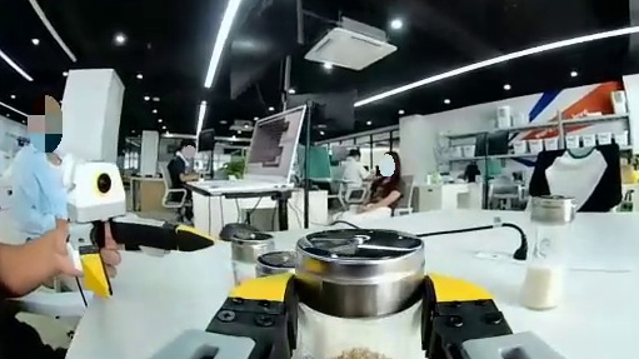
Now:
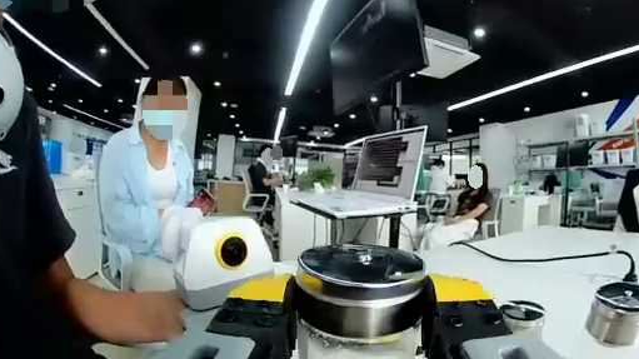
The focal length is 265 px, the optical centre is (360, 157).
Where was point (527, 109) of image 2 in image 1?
[447, 101]
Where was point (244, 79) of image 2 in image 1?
[165, 71]
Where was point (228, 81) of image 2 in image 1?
[150, 74]
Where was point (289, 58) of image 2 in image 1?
[208, 49]
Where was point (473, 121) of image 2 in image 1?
[392, 113]
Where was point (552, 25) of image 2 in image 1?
[474, 19]
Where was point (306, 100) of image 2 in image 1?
[223, 92]
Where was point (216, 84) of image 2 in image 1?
[139, 76]
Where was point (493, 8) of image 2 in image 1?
[414, 1]
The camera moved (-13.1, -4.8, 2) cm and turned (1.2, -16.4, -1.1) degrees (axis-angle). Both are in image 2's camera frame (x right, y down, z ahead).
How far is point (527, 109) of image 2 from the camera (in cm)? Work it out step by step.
In image 1: (447, 101)
Lens distortion: too large to triangulate
Depth by eye ~ 476.4 cm
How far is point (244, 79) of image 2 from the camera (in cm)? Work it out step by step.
In image 1: (165, 71)
Lens distortion: too large to triangulate
Depth by eye ~ 474.4 cm
